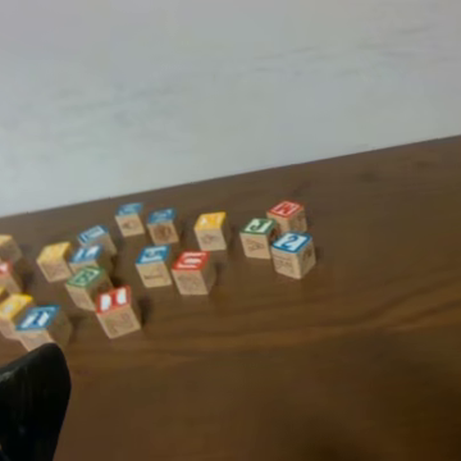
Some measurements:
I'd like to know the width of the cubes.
3.2 cm.
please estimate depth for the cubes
40.2 cm.
